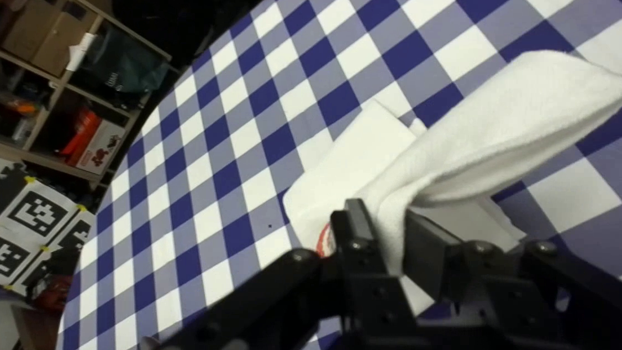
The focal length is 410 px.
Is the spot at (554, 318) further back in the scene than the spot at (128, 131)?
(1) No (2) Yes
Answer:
1
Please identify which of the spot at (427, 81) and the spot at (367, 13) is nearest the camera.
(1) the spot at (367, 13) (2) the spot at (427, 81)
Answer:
2
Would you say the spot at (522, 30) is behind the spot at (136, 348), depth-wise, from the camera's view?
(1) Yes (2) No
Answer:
2
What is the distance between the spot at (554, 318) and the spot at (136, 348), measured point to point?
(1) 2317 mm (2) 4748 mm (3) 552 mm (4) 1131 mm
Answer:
3
